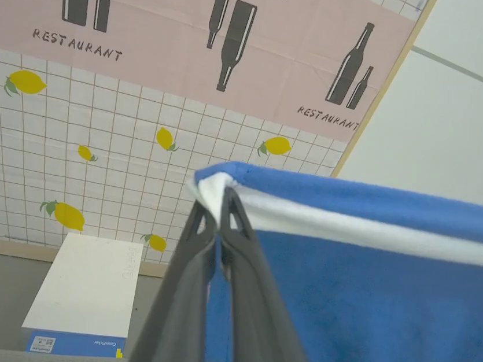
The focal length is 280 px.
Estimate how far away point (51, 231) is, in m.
0.794
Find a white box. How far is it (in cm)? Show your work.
Position in the image: (86, 285)
Endpoints: (39, 290), (132, 306)
Apparent span = √((132 − 39)² + (306 − 290)²) = 94 px
True span ≈ 21.6 cm
Distance from the camera = focal length × true span / apparent span = 280 × 21.6 / 94 = 64.3 cm
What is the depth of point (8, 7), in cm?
51.0
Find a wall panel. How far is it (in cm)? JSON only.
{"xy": [11, 152], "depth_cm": 66.0}
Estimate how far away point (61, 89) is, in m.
0.597
